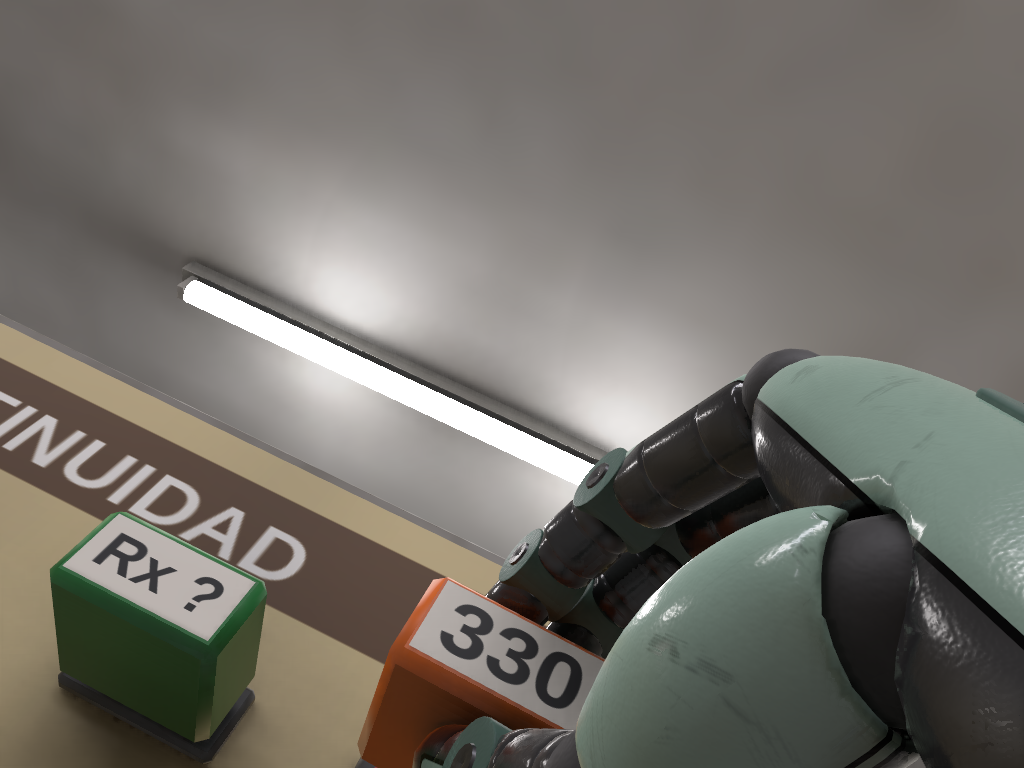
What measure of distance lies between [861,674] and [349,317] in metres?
2.097

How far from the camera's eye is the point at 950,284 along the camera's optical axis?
1.580 metres

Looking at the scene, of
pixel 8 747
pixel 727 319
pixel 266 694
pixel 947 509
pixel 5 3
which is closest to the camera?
pixel 947 509

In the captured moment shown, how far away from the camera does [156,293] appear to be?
2.302m

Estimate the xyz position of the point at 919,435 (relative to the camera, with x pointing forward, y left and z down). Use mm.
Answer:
(81, -39, 5)

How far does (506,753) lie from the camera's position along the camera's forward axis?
108 mm

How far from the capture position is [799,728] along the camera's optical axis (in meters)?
0.072

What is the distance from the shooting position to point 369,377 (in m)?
2.056

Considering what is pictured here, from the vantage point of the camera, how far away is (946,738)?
0.199 ft

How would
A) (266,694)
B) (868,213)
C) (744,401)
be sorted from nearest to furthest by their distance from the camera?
(744,401), (266,694), (868,213)

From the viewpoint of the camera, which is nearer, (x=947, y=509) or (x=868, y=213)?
(x=947, y=509)

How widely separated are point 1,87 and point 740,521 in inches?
97.56

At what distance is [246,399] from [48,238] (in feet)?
2.254

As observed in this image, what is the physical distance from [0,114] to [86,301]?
1.724 feet

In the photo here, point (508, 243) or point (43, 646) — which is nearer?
point (43, 646)

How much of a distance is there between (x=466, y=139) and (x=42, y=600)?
1657 millimetres

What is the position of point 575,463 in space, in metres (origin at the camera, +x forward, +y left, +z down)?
(1.999, -0.149, 0.187)

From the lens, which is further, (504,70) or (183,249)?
(183,249)

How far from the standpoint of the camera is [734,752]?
7.5 centimetres

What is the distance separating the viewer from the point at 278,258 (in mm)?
2093

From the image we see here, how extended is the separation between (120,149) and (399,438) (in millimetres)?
994

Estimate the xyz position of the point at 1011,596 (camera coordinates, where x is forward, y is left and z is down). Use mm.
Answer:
(60, -35, 15)

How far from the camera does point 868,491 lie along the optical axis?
0.080 m
